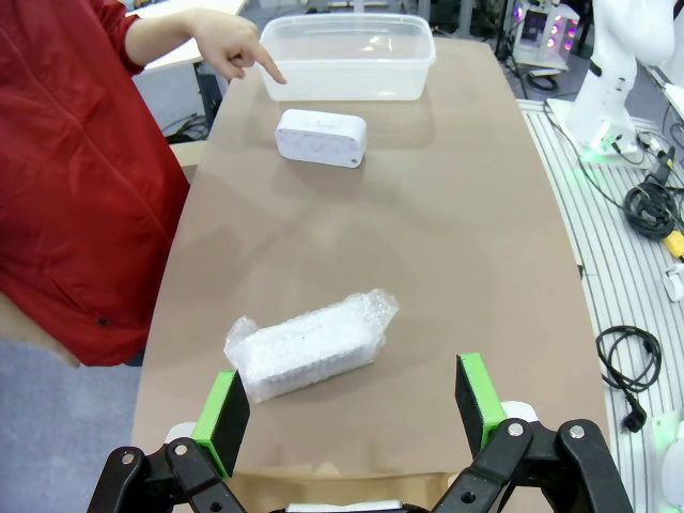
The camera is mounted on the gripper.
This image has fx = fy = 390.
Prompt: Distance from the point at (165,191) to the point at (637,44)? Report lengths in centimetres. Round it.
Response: 91 cm

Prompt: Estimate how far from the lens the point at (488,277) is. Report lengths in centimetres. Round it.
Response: 50 cm

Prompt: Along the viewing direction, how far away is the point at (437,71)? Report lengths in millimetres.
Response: 745 mm

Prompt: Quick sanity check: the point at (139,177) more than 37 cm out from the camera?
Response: Yep

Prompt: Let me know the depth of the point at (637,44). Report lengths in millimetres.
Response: 502 mm

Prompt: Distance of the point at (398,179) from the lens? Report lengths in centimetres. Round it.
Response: 59 cm

